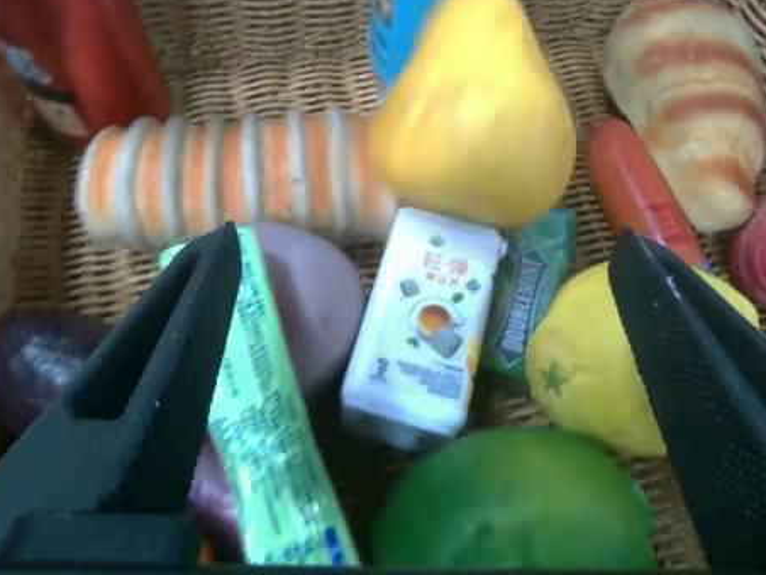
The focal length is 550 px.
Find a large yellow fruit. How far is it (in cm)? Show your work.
Pixel: (475, 124)
Edge pixels: (439, 211), (533, 34)
Size in pixels = sqrt((533 - 439)^2 + (211 - 34)^2) = 200 px
Actual size ≈ 6.5 cm
Depth = focal length * actual size / size in pixels = 550 * 6.5 / 200 = 17.9 cm
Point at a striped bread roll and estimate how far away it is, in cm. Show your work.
Pixel: (682, 66)
Edge pixels: (643, 140), (760, 65)
Size in pixels = sqrt((760 - 643)^2 + (140 - 65)^2) = 139 px
Actual size ≈ 6.0 cm
Depth = focal length * actual size / size in pixels = 550 * 6.0 / 139 = 23.7 cm
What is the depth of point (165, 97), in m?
0.263
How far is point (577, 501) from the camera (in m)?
0.148
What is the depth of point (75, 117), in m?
0.236
